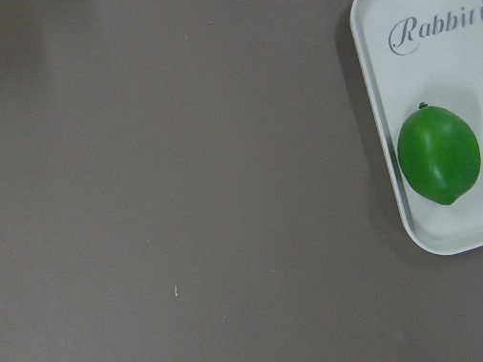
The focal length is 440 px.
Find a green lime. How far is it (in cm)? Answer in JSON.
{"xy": [438, 148], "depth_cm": 30.6}
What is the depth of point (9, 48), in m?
0.33
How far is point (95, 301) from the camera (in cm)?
33.7
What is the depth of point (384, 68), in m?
0.35
